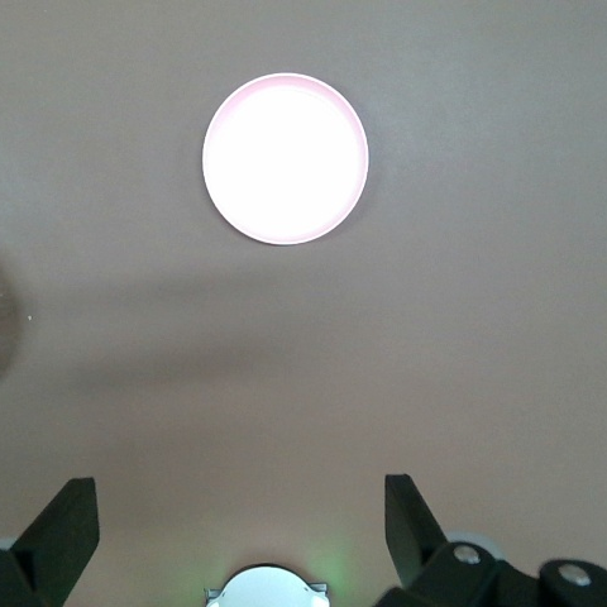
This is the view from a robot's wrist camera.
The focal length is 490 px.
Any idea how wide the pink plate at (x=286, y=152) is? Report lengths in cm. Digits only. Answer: 19.6
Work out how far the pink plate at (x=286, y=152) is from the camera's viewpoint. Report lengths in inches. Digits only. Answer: 23.2
